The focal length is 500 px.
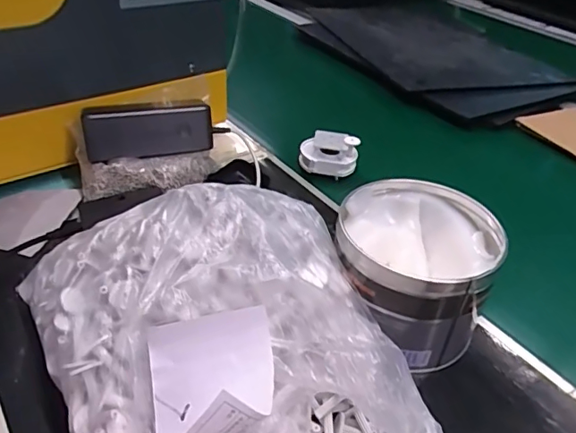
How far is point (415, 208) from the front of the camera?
1.447 ft

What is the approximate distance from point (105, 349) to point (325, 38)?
2.808 feet

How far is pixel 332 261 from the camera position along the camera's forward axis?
0.39 metres

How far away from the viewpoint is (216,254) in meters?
0.33

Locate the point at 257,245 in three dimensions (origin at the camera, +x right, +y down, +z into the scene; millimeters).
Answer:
(-20, 19, 324)

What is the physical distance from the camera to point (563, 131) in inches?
30.88

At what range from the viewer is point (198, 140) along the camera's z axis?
53.5 centimetres

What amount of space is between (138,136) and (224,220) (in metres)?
0.21

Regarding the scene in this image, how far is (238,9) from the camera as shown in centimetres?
61.1

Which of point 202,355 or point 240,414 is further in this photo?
point 202,355

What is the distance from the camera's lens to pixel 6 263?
47.3 centimetres

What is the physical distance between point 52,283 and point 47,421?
0.10 meters

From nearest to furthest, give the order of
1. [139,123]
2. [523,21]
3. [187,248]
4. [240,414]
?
[240,414]
[187,248]
[139,123]
[523,21]

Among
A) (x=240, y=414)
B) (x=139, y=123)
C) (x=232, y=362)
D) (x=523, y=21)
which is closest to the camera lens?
(x=240, y=414)

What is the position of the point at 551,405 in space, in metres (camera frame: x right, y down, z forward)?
(0.202, 0.145, 0.382)

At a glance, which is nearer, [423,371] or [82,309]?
[82,309]

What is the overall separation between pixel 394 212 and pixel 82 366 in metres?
0.28

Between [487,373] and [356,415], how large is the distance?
0.408ft

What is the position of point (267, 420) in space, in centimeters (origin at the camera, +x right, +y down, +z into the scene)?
(-1.2, 12.3, 30.1)

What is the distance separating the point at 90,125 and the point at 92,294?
22.7cm

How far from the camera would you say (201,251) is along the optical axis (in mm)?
333

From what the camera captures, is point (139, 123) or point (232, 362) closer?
point (232, 362)

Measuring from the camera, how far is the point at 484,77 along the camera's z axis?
890 mm
